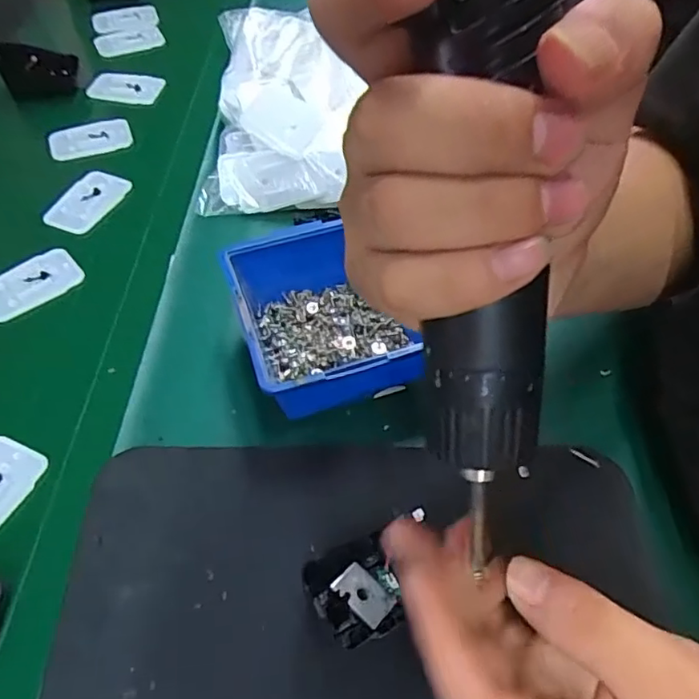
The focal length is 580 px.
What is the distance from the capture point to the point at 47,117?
55.9 cm

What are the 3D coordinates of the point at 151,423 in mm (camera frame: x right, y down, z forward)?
(-120, 45, 354)

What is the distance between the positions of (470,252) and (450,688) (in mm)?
130

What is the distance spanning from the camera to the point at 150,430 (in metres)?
0.352

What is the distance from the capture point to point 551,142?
13.1 cm

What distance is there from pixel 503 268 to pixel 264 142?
361mm

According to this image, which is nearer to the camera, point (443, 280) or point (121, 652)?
point (443, 280)

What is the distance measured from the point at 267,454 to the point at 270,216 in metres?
0.201

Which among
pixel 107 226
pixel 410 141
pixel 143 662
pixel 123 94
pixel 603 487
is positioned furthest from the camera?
pixel 123 94

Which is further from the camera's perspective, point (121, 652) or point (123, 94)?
point (123, 94)

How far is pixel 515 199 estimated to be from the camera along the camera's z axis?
13.3cm

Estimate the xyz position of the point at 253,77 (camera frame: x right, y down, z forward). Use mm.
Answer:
(-81, -231, 495)

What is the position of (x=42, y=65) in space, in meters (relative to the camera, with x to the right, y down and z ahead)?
(-0.294, -0.272, 0.559)

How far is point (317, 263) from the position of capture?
385 millimetres

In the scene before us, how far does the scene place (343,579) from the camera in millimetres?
280

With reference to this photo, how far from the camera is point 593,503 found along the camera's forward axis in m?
0.328

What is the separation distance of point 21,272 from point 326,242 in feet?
0.758

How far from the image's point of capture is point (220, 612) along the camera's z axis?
0.952ft

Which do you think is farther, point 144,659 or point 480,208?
point 144,659

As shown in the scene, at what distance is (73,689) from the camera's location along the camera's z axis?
26.7 centimetres

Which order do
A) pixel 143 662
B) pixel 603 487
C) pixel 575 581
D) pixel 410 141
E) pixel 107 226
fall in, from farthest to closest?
pixel 107 226, pixel 603 487, pixel 143 662, pixel 575 581, pixel 410 141

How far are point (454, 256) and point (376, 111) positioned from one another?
38mm

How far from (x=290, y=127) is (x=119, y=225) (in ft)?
0.527
